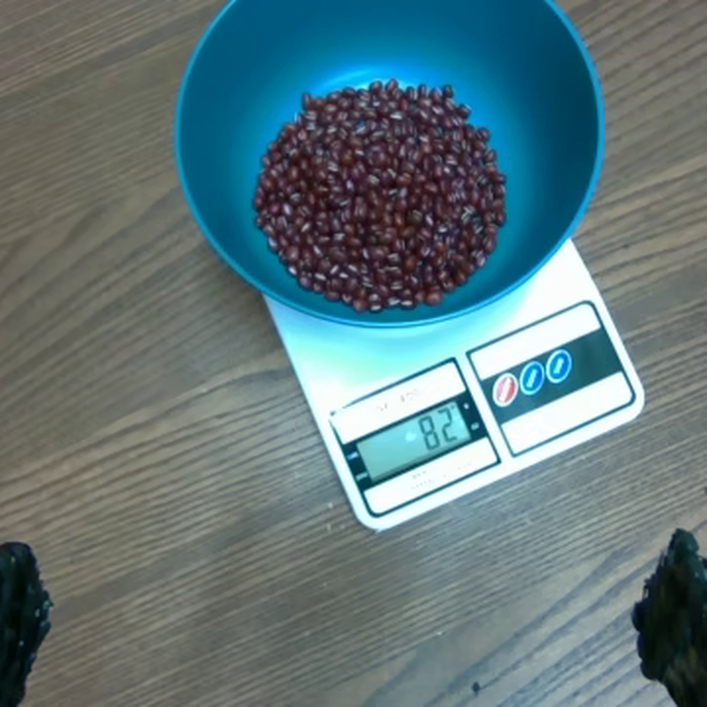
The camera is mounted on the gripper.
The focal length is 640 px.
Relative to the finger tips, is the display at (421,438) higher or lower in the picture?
higher
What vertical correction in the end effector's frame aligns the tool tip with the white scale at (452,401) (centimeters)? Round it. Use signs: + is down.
8
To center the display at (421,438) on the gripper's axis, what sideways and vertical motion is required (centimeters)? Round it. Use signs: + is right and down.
(3, 10)
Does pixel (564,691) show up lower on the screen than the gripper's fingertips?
yes
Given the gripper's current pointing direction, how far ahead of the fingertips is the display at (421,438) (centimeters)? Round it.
19
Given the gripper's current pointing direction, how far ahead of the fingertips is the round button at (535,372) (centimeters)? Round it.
21
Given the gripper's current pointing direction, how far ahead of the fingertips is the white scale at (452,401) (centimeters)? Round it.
20
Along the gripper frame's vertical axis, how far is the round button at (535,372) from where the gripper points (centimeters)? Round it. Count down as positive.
7
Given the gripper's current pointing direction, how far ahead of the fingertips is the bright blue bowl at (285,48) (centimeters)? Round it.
26
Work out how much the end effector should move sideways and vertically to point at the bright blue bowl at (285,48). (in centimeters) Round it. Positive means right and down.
(-3, -7)
